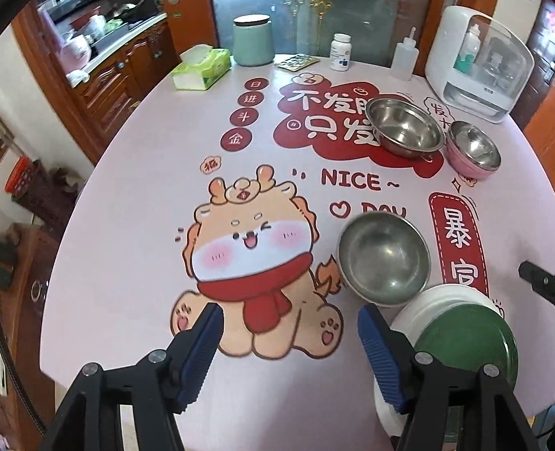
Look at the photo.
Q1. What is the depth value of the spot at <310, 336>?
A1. Approximately 26.3 centimetres

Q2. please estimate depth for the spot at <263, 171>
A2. Approximately 38.0 centimetres

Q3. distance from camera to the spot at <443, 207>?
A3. Approximately 34.0 centimetres

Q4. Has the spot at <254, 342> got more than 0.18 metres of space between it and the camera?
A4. Yes

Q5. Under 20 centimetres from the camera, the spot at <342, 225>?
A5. No

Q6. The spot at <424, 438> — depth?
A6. Approximately 3.8 centimetres

